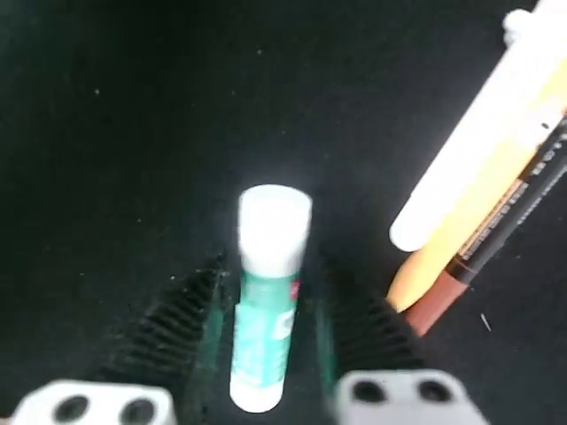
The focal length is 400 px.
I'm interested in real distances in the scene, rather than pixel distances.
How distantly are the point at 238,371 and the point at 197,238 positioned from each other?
0.169 feet

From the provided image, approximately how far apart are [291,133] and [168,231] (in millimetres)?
53

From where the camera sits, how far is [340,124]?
11.9cm

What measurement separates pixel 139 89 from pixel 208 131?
0.073ft

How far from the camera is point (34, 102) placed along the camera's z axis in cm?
11.7

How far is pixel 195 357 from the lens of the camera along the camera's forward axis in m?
0.089

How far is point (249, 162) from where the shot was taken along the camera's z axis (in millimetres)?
124

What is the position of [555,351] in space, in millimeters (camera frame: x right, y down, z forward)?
(109, 57, 158)

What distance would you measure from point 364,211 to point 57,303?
0.115 m

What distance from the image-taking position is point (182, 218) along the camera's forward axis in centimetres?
13.2

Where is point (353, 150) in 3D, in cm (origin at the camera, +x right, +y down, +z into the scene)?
(2.3, -1.7, 12.3)

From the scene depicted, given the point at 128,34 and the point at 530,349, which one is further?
the point at 530,349

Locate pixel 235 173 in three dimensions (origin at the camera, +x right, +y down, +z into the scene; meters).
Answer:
(-0.013, -0.010, 0.126)

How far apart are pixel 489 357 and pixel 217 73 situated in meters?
0.147

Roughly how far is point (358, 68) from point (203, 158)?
5.2 cm

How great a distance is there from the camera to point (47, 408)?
70 mm

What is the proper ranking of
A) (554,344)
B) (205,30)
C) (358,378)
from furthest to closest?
(554,344), (205,30), (358,378)

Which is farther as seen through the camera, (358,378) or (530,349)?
(530,349)

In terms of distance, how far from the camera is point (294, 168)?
12.5 cm

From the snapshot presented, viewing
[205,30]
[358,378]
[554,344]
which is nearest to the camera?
[358,378]

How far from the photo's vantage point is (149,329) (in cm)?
9.3

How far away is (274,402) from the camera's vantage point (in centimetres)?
15.2

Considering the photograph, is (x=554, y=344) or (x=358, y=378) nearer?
(x=358, y=378)
